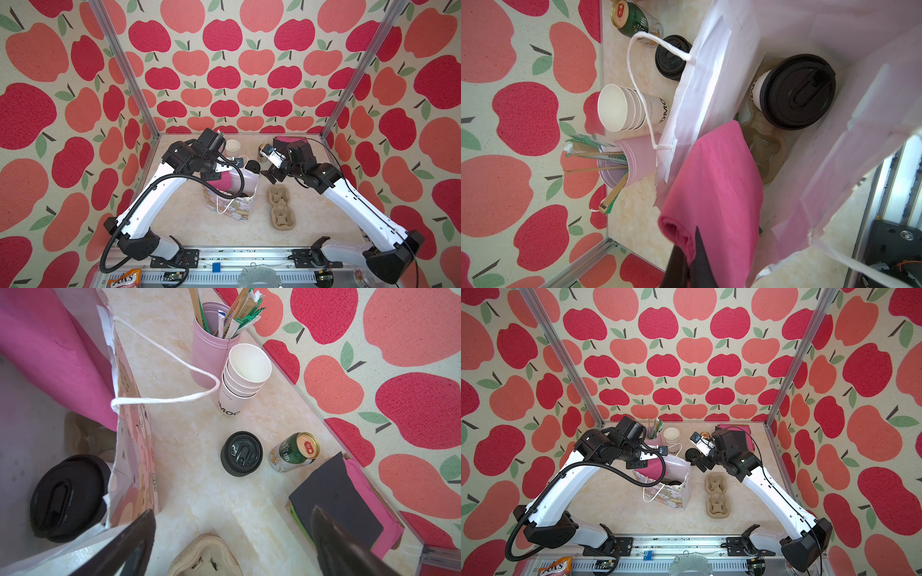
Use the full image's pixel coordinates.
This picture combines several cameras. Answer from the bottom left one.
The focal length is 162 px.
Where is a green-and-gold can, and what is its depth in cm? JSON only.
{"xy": [294, 451], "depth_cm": 32.6}
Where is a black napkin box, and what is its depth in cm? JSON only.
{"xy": [334, 500], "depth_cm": 37.2}
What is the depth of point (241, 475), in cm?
36.3
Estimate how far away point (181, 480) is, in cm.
34.6
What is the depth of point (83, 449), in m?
0.27
